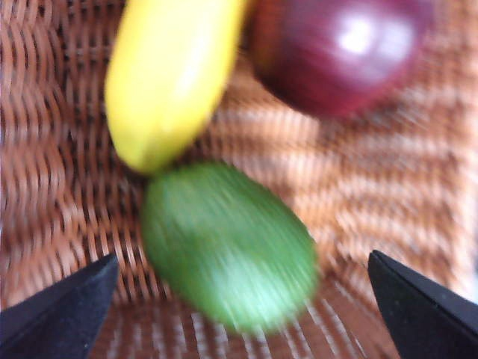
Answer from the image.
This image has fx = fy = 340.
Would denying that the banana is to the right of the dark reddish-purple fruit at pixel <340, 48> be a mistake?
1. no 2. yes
1.
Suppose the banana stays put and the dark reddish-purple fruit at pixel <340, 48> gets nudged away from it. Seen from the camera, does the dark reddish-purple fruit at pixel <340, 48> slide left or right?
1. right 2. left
1.
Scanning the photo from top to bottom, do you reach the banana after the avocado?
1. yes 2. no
2.
